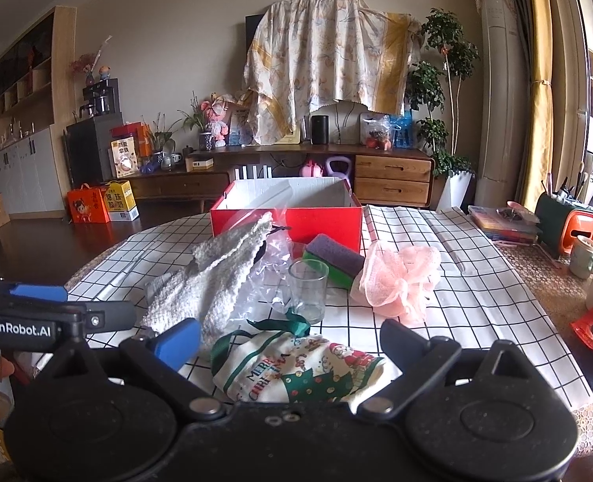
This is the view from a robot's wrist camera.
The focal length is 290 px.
Estimate depth: the surface at (70, 104).
81.3 in
Estimate depth: the surface at (285, 255).
17.3 in
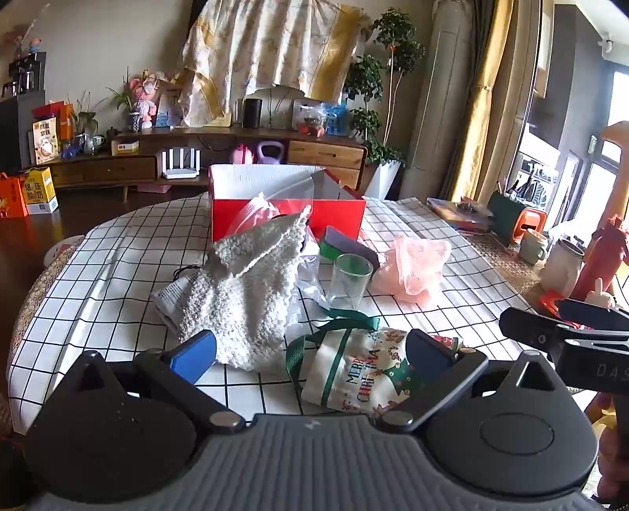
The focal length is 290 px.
Estimate depth: the surface at (361, 283).
15.2 in
Estimate depth: the surface at (453, 317).
17.7 in
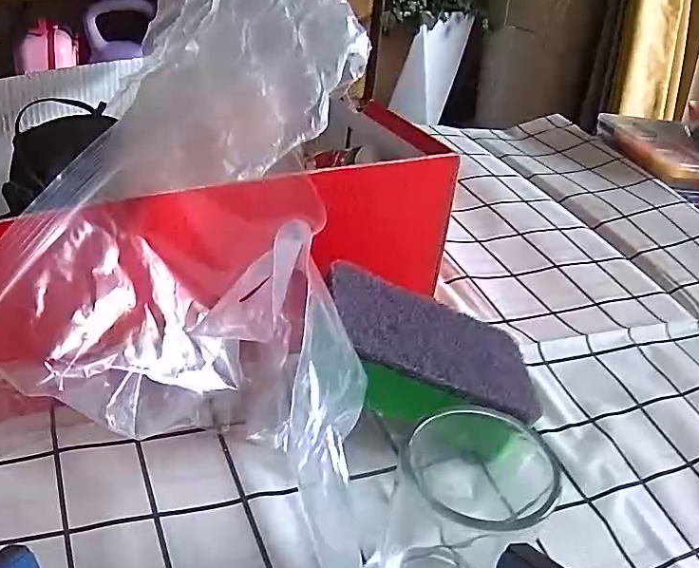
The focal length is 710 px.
Estimate depth: the surface at (332, 14).
12.3 in
Estimate depth: the surface at (532, 324).
16.9 in
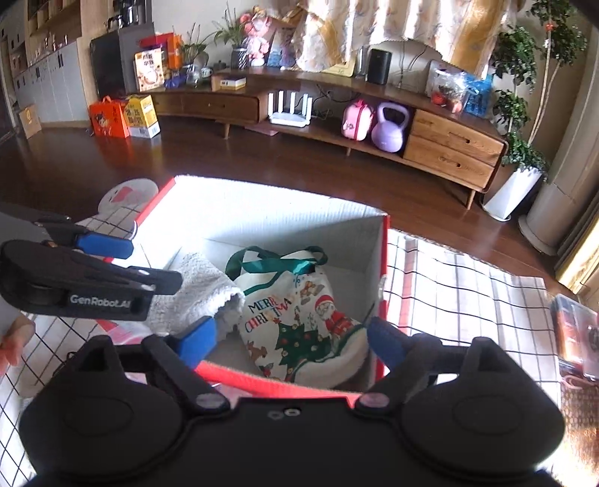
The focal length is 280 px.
Estimate depth: the surface at (144, 89).
62.0 in
Estimate depth: the surface at (440, 43).
37.2 in
